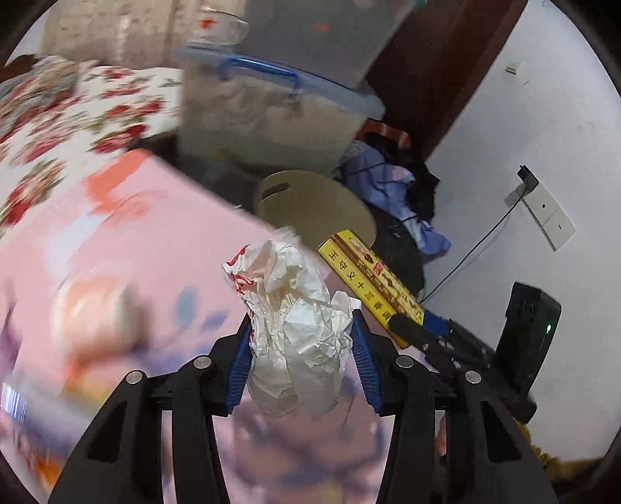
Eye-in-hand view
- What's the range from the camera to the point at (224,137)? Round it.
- Roughly 46 centimetres.
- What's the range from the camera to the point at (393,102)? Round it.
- Roughly 96 centimetres.
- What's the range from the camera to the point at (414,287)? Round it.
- Roughly 78 centimetres.
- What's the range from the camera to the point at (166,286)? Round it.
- Roughly 22 centimetres.
